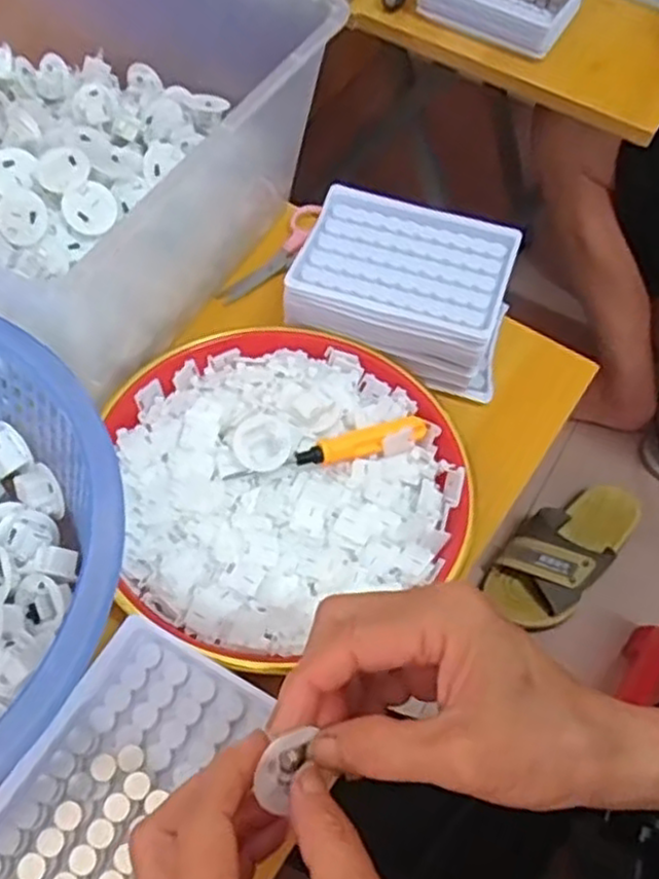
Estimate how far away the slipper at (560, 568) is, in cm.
97.5
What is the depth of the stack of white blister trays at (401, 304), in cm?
49.5
